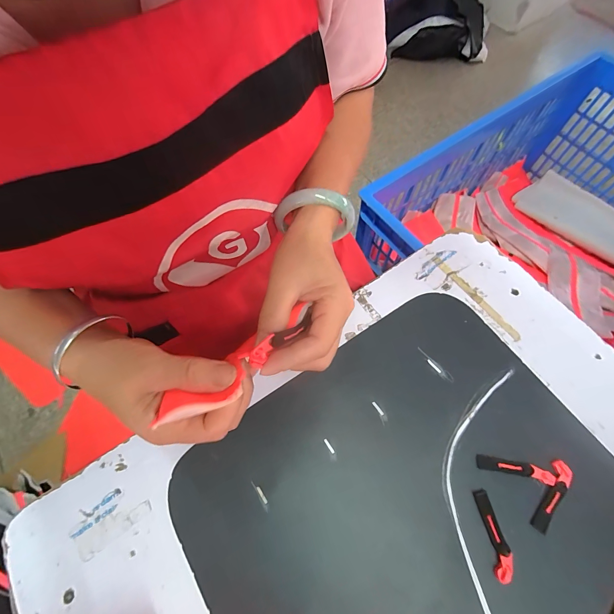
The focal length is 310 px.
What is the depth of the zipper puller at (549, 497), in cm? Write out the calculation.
Endpoints: (564, 462), (539, 532)
True size ≈ 6.9 cm
Apparent size = sqrt((564 - 539)^2 + (532 - 462)^2) = 74 px
Depth = focal length * true size / apparent size = 310 * 6.9 / 74 = 28.9 cm
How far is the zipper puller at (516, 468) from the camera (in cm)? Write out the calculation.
Endpoints: (476, 459), (555, 478)
True size ≈ 7.8 cm
Apparent size = sqrt((555 - 476)^2 + (478 - 459)^2) = 81 px
Depth = focal length * true size / apparent size = 310 * 7.8 / 81 = 29.9 cm
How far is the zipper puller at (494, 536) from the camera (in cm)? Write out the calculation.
Endpoints: (483, 489), (509, 584)
True size ≈ 8.8 cm
Apparent size = sqrt((509 - 483)^2 + (584 - 489)^2) = 98 px
Depth = focal length * true size / apparent size = 310 * 8.8 / 98 = 27.8 cm
